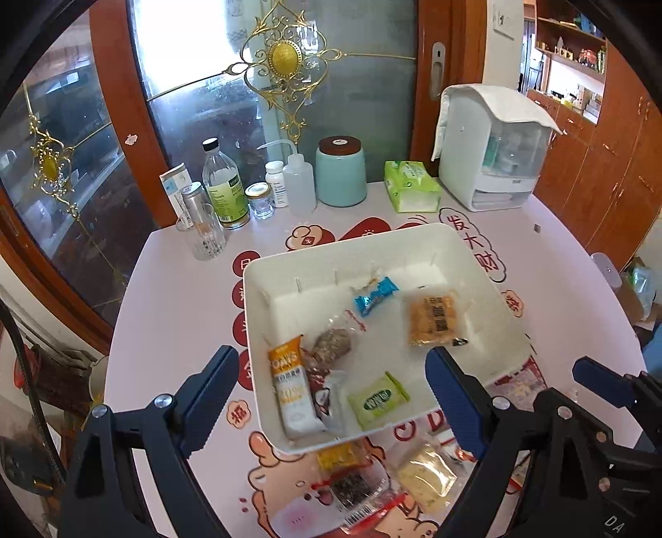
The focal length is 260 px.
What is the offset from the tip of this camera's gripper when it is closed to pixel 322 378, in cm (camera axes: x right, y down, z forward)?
(-0.9, 8.6, 16.8)

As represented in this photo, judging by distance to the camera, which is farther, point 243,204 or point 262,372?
point 243,204

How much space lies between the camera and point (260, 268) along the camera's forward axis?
0.34 meters

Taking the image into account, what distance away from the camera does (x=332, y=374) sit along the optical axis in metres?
0.31

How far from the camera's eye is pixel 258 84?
386mm

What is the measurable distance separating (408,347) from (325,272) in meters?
0.16

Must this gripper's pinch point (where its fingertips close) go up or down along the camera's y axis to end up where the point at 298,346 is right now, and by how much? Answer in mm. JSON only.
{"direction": "down", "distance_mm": 48}

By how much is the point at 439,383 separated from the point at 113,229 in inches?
36.78

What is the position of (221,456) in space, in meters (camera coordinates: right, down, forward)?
(-0.138, 0.226, 0.249)

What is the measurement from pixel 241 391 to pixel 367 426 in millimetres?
170

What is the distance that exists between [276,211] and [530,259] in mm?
576

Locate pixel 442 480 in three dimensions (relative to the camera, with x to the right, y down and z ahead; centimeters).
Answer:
(11.9, 21.1, 18.7)

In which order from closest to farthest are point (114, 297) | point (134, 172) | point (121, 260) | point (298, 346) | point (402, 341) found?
point (298, 346)
point (402, 341)
point (134, 172)
point (121, 260)
point (114, 297)

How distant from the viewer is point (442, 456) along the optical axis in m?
0.21

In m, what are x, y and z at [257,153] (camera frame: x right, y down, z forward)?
(-0.161, -0.285, 0.507)

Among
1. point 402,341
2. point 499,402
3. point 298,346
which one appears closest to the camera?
point 499,402

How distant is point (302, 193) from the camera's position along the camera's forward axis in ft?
1.64

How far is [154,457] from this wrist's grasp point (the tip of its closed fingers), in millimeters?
100

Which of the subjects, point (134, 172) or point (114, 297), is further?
point (114, 297)

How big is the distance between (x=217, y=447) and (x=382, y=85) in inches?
28.83

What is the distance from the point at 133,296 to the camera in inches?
16.56

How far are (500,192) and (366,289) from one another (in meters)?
0.40

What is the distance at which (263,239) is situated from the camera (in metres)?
0.49

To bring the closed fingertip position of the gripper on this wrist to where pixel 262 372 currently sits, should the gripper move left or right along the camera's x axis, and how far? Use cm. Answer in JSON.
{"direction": "left", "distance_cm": 7.4}

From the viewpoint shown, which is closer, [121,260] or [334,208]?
[334,208]

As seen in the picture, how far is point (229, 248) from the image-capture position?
0.48 meters

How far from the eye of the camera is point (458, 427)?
2.81 inches
